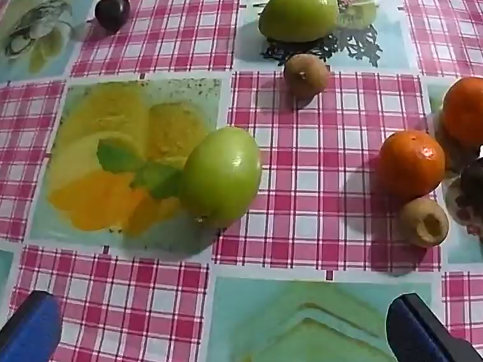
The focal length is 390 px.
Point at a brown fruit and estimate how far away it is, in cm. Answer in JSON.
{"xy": [308, 76], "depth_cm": 21.2}
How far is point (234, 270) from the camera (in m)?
0.20
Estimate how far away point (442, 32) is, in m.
0.23
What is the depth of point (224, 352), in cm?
17.9
